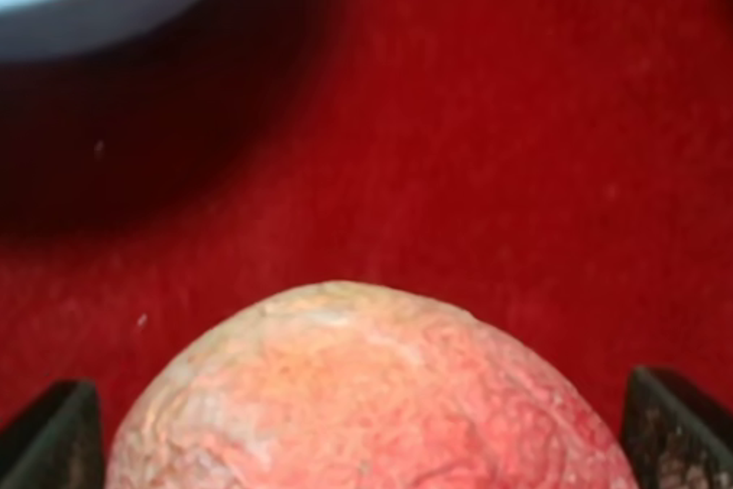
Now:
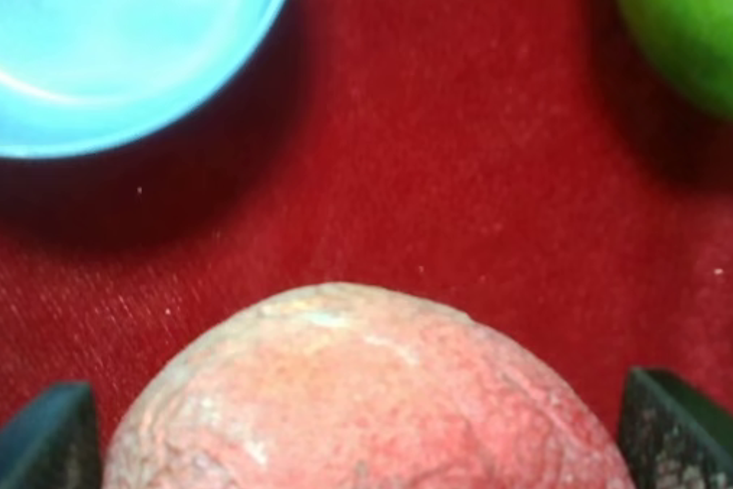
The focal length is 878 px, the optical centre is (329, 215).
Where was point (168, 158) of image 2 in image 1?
[141, 100]
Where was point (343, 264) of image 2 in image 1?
[392, 248]
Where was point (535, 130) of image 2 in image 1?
[654, 56]
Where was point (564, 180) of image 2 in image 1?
[697, 124]
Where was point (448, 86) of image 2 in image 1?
out of view
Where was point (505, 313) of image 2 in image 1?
[624, 315]
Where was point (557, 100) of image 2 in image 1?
[682, 14]
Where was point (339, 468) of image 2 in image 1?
moved
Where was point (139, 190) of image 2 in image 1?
[99, 146]
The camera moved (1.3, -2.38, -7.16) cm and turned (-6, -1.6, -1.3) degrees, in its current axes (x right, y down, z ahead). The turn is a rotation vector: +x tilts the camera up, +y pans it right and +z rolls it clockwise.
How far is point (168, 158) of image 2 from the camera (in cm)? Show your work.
Match in image 1: (141, 100)
Lens distortion: small
With the camera's turn undone = (141, 100) rotated by (6, 1.6, 1.3) degrees = (167, 2)
Disparity in y = 2 - 158 = -156 px
Pixels from centre = 2 - 215 = -213 px
Depth = (focal length * move down - pixels from centre * move ahead) / disparity = (878 * (-2.38) - (-213) * (-7.16)) / (-156) = (-2089.64 - 1525.08) / (-156) = -3614.72 / (-156) = 23.2 cm
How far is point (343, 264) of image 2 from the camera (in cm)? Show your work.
Match in image 1: (392, 248)
Lens distortion: small
With the camera's turn undone = (392, 248) rotated by (6, 1.6, 1.3) degrees = (417, 158)
Disparity in y = 158 - 264 = -106 px
Pixels from centre = 158 - 215 = -57 px
Depth = (focal length * move down - pixels from centre * move ahead) / disparity = (878 * (-2.38) - (-57) * (-7.16)) / (-106) = (-2089.64 - 408.12) / (-106) = -2497.76 / (-106) = 23.6 cm
